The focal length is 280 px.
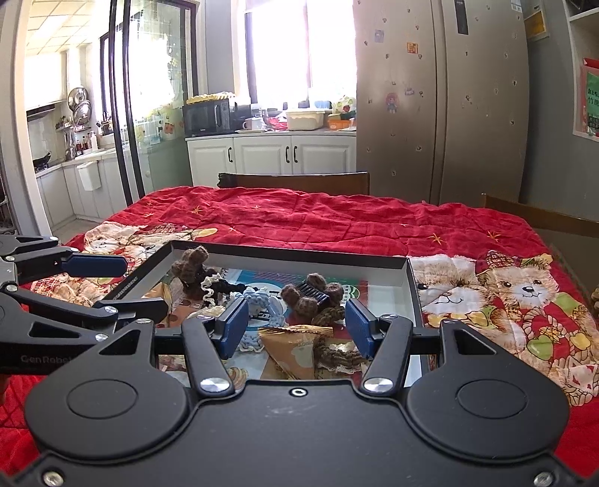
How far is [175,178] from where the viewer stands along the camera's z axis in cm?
213.5

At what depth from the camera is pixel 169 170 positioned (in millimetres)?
2073

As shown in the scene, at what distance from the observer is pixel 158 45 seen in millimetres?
1654

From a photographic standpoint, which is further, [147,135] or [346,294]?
[147,135]

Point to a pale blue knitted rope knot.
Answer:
(258,299)

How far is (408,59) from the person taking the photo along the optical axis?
3.387 feet

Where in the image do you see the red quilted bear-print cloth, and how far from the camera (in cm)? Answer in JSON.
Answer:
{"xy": [337, 221], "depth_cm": 47.6}

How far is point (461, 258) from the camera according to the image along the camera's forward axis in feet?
1.144

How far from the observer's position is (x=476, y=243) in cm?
38.3

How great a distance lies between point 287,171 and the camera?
6.104 feet

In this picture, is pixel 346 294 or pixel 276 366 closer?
pixel 276 366

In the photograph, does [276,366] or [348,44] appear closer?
[276,366]

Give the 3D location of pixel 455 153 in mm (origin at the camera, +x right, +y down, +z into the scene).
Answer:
(754, -395, 1147)

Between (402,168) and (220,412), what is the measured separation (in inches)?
54.52

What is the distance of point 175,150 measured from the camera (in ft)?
6.869

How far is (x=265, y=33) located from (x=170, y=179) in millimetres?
1488

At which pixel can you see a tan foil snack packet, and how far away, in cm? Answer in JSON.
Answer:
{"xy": [295, 348], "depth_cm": 19.6}

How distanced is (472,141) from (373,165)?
528 mm

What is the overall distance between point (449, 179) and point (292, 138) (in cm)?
101.7

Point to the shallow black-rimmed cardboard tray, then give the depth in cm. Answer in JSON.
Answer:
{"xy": [410, 284], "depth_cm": 27.1}

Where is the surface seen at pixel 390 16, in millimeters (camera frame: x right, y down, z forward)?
(434, -1031, 955)
